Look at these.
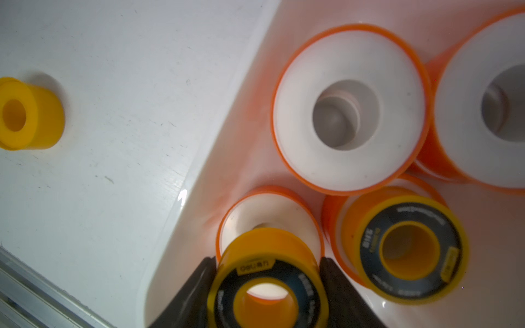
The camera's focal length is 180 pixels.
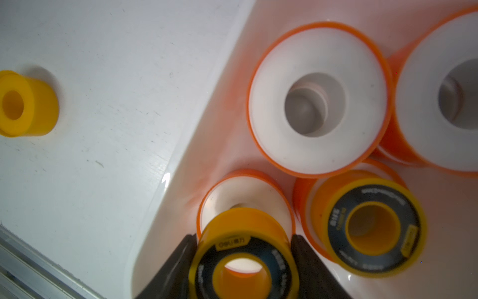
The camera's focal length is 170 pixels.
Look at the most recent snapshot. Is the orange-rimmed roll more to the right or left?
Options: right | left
right
